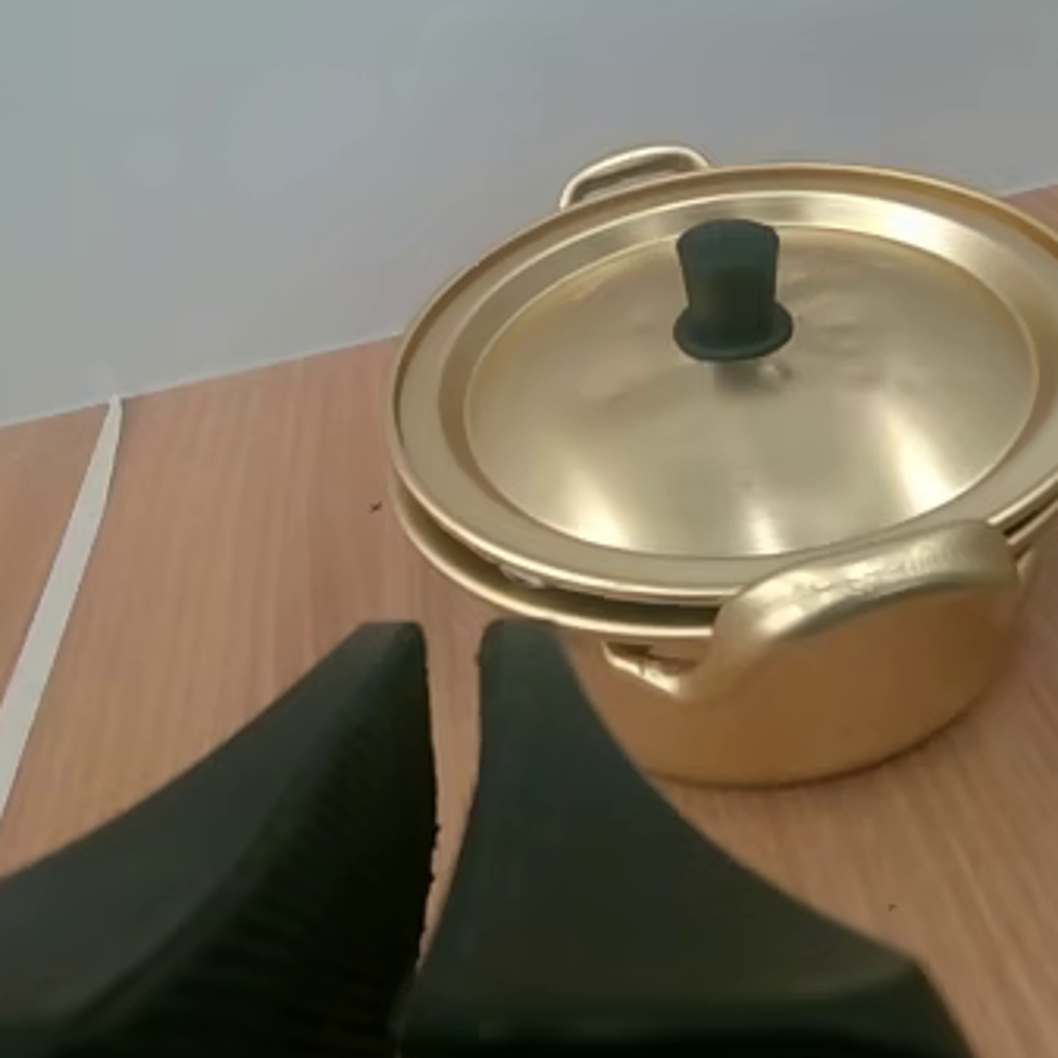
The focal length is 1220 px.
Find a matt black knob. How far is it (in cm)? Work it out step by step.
Position in the image: (734, 286)
Endpoints: (732, 220), (732, 361)
Span in pixels = 361 − 220 = 141 px
Real span ≈ 3.2 cm
Depth = focal length × real span ÷ span in pixels = 1220 × 3.2 ÷ 141 = 27.7 cm
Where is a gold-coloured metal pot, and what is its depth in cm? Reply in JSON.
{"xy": [831, 680], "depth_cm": 23.4}
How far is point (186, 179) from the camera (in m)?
0.46
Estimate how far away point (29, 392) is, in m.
0.49
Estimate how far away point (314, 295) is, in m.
0.49
